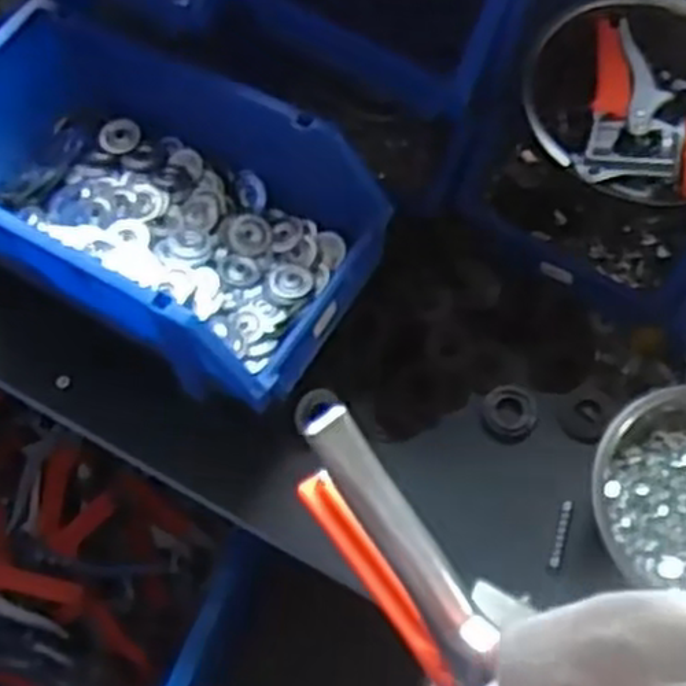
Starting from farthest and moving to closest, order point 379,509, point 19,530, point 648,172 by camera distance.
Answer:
point 19,530
point 648,172
point 379,509

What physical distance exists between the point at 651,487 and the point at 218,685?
2.447 ft

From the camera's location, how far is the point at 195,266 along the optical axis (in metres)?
0.781

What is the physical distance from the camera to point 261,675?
4.284 ft

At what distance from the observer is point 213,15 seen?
724mm

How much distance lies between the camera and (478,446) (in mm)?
823

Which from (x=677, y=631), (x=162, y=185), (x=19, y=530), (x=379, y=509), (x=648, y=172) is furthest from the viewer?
(x=19, y=530)

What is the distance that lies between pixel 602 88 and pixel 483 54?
0.151 meters

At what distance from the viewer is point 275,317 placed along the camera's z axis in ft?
2.532

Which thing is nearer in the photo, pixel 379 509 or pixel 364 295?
pixel 379 509

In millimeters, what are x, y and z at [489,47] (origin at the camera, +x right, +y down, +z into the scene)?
(101, -204, 670)

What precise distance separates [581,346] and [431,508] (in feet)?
0.623

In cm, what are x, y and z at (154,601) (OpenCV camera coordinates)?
(-23.1, 31.7, 118.8)

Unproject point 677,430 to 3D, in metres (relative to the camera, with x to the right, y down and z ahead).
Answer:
(0.276, 0.072, 0.804)

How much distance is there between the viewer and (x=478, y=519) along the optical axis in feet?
2.698

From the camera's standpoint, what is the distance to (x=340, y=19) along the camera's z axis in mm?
742

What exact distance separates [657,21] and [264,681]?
3.118 ft

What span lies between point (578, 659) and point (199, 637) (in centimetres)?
75.8

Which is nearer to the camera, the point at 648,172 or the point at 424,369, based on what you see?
the point at 648,172

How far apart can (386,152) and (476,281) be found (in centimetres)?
14.3

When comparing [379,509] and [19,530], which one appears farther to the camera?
[19,530]

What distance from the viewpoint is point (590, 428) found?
825mm

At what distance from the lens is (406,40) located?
2.574ft
